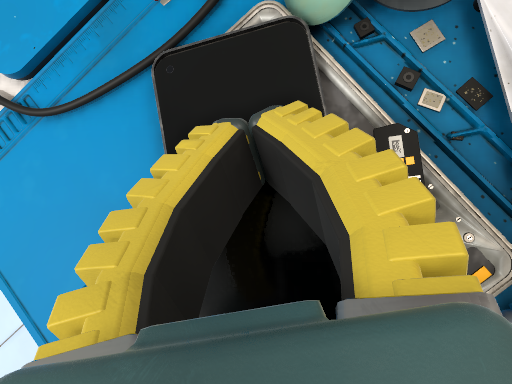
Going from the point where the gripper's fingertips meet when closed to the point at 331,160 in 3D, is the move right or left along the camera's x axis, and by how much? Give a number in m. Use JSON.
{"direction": "right", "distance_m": 0.019}

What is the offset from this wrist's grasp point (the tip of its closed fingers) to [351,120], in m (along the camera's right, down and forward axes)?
(0.042, -0.016, 0.026)

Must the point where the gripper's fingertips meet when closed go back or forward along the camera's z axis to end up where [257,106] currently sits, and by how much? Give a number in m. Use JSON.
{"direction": "forward", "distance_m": 0.026}

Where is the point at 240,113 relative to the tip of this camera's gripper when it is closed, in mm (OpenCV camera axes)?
(-7, -19, 27)

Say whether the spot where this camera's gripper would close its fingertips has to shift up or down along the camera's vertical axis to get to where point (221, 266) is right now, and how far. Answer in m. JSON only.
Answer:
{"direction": "down", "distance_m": 0.048}

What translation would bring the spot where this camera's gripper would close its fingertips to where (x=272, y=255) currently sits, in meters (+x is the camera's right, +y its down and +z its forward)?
(0.007, 0.043, 0.019)

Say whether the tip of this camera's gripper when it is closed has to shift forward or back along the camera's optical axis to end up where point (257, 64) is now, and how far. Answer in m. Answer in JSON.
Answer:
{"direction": "forward", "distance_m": 0.028}

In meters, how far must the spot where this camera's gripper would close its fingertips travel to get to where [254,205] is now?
0.031

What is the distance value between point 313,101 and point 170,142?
0.067 m

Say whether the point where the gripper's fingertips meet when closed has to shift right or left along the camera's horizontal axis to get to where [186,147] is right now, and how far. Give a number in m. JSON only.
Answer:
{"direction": "left", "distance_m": 0.023}

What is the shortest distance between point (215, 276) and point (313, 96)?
89 millimetres

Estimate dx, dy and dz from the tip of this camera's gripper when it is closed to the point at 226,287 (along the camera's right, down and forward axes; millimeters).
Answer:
(-13, 57, 22)

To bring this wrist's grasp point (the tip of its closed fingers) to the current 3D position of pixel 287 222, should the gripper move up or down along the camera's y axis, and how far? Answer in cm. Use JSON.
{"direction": "down", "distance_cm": 2.9}

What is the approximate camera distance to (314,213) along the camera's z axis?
10.7cm

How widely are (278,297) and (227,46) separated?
114 mm

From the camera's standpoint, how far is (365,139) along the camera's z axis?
0.321 ft

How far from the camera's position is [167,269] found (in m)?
0.090

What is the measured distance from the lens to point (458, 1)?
0.165 m

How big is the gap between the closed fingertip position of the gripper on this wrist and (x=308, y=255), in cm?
5.0

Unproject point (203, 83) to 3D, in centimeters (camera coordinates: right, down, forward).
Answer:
(-2.4, -5.0, 17.1)
